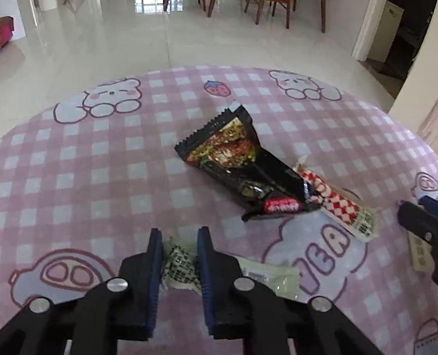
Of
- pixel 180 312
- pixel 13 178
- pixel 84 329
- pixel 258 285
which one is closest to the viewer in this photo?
pixel 84 329

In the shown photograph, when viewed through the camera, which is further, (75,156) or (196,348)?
(75,156)

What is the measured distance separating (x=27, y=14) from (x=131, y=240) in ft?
9.809

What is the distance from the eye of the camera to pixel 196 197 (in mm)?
139

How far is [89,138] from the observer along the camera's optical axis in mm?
154

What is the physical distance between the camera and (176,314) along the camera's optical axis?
10.1cm

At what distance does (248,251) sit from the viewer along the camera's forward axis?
125 millimetres

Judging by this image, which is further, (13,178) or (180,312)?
(13,178)

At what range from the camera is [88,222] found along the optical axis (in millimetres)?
120

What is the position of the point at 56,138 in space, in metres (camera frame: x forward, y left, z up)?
(0.150, 0.112, 0.027)

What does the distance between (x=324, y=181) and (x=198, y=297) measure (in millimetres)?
102

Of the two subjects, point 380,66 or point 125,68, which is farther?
point 380,66

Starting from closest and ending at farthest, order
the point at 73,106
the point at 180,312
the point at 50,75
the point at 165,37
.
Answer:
the point at 180,312 < the point at 73,106 < the point at 50,75 < the point at 165,37

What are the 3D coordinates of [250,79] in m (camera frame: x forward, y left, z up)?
(0.221, -0.031, 0.089)

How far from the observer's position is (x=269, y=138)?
6.94 inches

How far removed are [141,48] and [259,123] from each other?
1.793 metres

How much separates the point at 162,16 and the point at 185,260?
2.634 m

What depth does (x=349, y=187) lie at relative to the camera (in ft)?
0.527

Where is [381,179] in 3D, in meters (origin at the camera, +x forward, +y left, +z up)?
(0.172, -0.130, -0.002)

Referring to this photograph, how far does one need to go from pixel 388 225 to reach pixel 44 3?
157.15 inches

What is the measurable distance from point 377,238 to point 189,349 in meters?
0.130

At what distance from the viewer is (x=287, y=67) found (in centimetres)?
167.0

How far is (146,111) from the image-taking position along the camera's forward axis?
0.579ft
